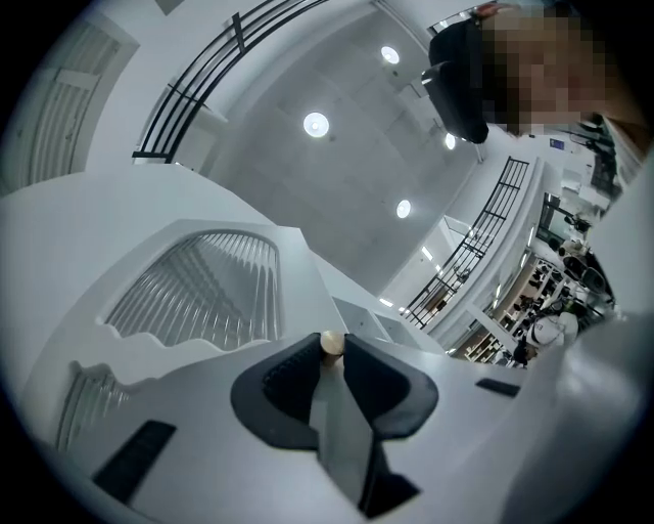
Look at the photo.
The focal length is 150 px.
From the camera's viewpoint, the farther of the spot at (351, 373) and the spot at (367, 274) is the spot at (367, 274).
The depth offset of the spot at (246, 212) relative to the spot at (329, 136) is -6.6ft.
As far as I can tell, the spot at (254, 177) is 11.7ft from the camera.
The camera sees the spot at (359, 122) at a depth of 11.0ft.
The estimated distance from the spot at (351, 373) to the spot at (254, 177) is 15.0ft.
